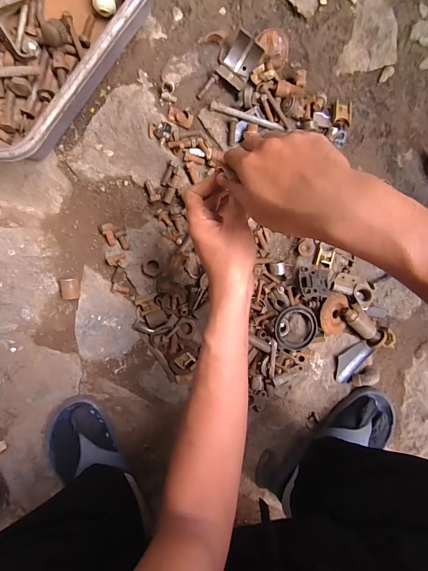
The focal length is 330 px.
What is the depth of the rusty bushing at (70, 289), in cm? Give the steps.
Endpoints: (69, 278), (69, 300)
Actual size: about 3.5 cm
Size in the image = 300 - 278 = 22 px
Distance from the camera = focal length * actual size / size in the image = 330 * 3.5 / 22 = 52.5 cm
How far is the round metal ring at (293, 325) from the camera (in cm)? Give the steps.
Endpoints: (295, 305), (295, 351)
Actual size: about 7.6 cm
Size in the image = 351 - 305 = 46 px
Distance from the camera = focal length * actual size / size in the image = 330 * 7.6 / 46 = 54.5 cm
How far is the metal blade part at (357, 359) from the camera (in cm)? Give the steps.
Endpoints: (366, 342), (334, 379)
Actual size: about 8.6 cm
Size in the image = sqrt((366 - 334)^2 + (379 - 342)^2) = 49 px
Distance from the camera = focal length * actual size / size in the image = 330 * 8.6 / 49 = 57.9 cm
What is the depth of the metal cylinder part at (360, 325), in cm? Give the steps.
Endpoints: (344, 308), (382, 343)
Actual size: about 8.8 cm
Size in the image = sqrt((382 - 344)^2 + (343 - 308)^2) = 52 px
Distance from the camera = focal length * actual size / size in the image = 330 * 8.8 / 52 = 55.8 cm
